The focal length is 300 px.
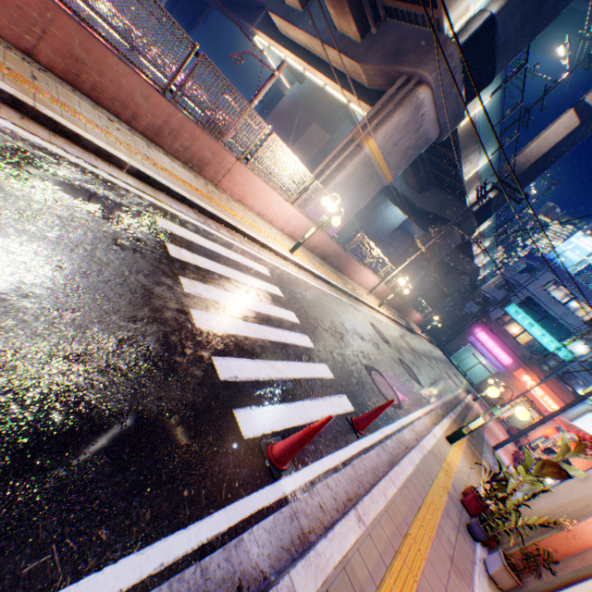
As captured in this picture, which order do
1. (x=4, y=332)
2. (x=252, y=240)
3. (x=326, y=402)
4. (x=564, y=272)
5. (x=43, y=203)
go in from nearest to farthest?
(x=4, y=332), (x=43, y=203), (x=326, y=402), (x=252, y=240), (x=564, y=272)

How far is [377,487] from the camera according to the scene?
13.3 feet

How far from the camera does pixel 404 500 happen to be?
4.33m

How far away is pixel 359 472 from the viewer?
4.34 meters

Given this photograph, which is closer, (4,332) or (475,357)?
(4,332)

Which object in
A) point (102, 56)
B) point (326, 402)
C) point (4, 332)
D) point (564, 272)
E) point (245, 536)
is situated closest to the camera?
point (4, 332)

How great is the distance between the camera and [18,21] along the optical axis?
483 centimetres

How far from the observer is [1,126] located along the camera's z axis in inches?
147

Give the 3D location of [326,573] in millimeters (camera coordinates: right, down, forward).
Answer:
(263, 2357, 2510)

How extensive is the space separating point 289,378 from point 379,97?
1460 cm

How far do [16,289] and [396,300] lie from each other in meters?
23.6

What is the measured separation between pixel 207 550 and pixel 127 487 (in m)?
0.76

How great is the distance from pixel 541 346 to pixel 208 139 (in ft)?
134

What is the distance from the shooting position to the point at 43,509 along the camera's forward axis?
5.53ft

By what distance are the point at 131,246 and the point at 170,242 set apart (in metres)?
0.91

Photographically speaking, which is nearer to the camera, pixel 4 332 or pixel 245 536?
pixel 4 332

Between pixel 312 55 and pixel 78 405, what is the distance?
69.0 feet

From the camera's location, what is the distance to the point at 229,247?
6836 millimetres

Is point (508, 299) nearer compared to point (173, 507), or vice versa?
point (173, 507)

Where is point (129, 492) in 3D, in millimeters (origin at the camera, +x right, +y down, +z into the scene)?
(-1150, 1362, 2051)

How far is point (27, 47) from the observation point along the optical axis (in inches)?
200

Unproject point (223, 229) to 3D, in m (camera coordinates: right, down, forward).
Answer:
(-1.79, -1.63, 7.30)

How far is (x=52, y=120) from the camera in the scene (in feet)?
14.5
